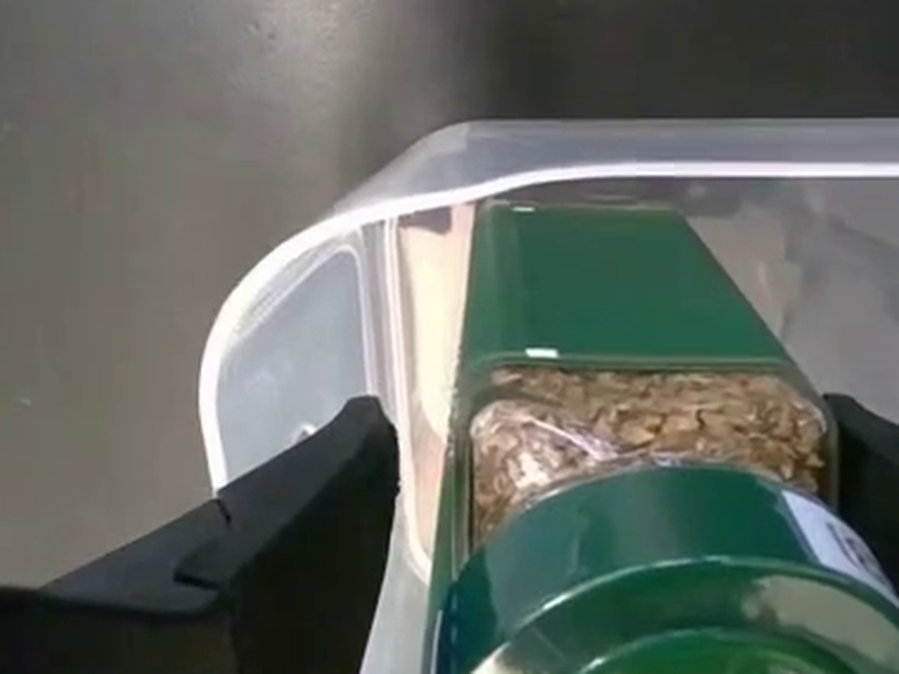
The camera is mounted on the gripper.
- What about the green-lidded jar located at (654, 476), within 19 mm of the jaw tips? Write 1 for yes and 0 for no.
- 0
